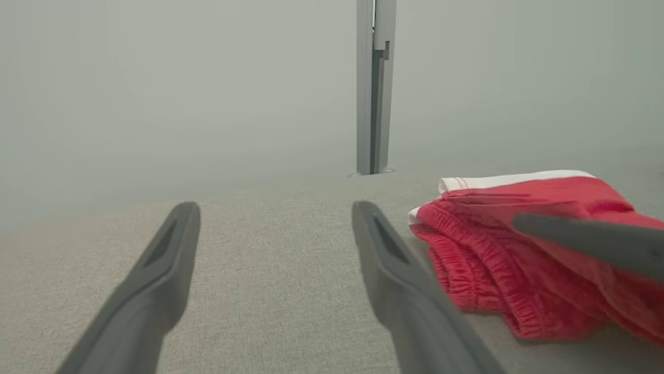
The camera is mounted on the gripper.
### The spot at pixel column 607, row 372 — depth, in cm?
24.2 cm.

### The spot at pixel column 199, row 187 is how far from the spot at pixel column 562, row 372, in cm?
66.1 cm.

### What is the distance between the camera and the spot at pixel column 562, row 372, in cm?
24.1 cm.

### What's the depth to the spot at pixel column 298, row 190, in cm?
47.0 cm.

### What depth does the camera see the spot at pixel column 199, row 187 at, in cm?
75.2 cm.

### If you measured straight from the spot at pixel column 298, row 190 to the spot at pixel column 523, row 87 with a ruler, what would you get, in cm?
59.6 cm.

